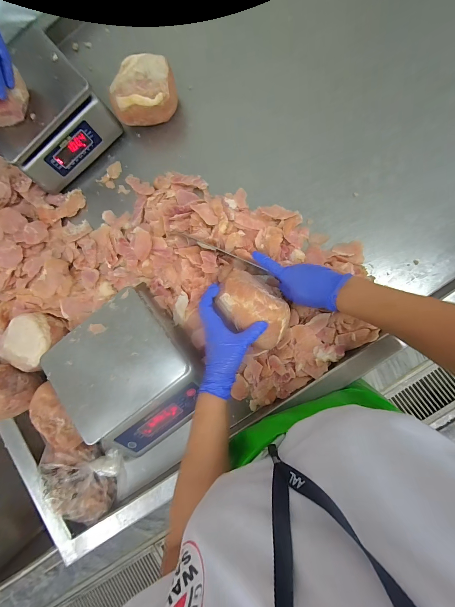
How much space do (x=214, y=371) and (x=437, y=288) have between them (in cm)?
43.7

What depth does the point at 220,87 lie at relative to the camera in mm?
621

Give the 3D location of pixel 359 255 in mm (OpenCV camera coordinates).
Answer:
(253, -91, 504)

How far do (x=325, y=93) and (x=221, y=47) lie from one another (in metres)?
0.261

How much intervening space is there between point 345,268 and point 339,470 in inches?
14.26

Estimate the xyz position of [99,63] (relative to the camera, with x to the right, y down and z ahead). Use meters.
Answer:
(-0.323, -0.605, 0.663)

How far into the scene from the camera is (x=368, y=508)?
0.576 feet

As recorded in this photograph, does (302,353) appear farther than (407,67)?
No

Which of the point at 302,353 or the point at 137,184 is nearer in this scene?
the point at 302,353

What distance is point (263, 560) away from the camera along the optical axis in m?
0.181

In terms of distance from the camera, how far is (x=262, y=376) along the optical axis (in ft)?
1.632

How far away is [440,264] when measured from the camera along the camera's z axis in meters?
0.491

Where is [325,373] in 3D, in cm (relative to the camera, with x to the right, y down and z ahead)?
(17.4, 12.4, 46.7)

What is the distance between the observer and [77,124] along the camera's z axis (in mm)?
560

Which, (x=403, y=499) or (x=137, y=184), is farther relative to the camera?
(x=137, y=184)

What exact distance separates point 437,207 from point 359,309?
0.325 meters

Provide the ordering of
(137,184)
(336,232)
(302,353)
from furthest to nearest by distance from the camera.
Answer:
(137,184) → (336,232) → (302,353)

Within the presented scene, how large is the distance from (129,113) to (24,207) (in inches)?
13.26

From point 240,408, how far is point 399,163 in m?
0.590

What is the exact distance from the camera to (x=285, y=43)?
58.5 cm

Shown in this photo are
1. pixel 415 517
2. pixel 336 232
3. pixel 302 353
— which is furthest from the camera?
pixel 336 232

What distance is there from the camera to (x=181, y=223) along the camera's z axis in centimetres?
55.3

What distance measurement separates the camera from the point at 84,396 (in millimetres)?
450
